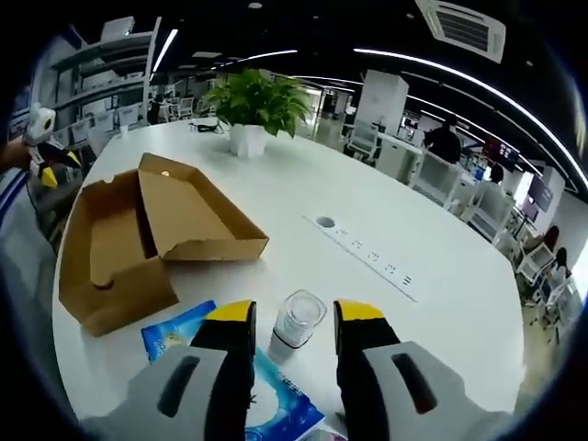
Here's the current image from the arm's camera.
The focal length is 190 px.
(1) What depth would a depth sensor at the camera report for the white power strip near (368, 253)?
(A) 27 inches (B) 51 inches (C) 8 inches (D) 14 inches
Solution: (D) 14 inches
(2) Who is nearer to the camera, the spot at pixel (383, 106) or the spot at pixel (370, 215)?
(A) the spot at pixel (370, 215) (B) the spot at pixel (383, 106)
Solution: (A) the spot at pixel (370, 215)
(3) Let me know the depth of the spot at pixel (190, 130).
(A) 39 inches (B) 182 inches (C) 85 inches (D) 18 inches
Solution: (A) 39 inches
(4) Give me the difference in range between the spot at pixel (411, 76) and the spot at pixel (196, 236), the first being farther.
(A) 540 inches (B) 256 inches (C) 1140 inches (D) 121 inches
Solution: (D) 121 inches
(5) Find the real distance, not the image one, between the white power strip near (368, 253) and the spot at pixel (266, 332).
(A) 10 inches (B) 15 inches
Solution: (A) 10 inches
